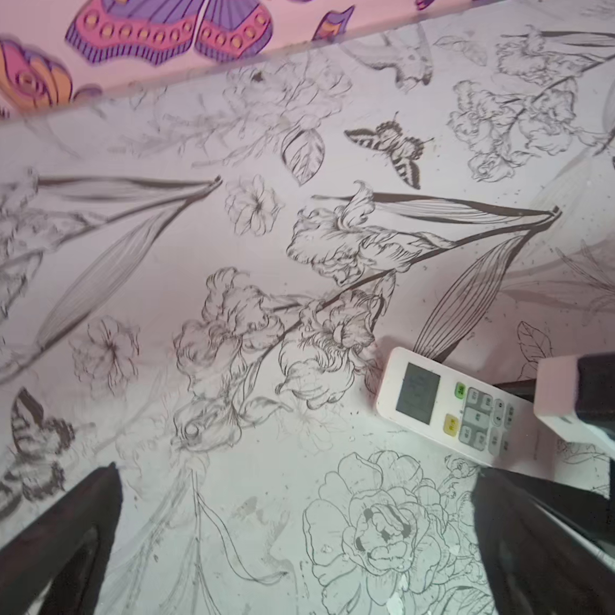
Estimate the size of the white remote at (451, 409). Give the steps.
True size ≈ 14.0 cm
Edge pixels: (382, 380), (555, 454)
Size in pixels = sqrt((555 - 382)^2 + (454 - 380)^2) = 188 px
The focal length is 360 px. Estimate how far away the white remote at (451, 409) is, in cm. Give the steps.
Distance = focal length * true size / size in pixels = 360 * 14.0 / 188 = 26.8 cm
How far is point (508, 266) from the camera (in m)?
0.341
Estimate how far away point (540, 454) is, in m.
0.271
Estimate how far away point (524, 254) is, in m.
0.346
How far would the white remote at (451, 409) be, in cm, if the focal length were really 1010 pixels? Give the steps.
Distance = focal length * true size / size in pixels = 1010 * 14.0 / 188 = 75.2 cm
